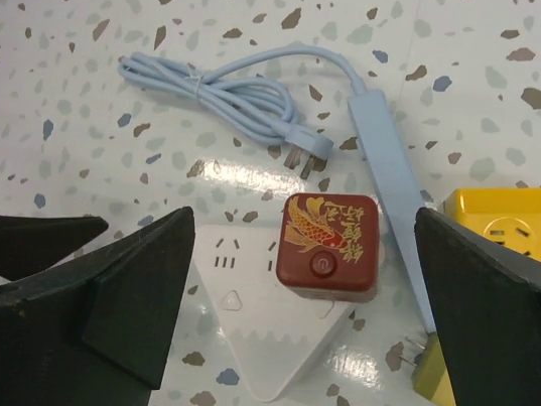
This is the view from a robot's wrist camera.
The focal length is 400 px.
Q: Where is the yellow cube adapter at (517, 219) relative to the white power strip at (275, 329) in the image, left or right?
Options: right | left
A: right
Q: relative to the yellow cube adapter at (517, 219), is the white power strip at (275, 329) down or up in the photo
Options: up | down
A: down
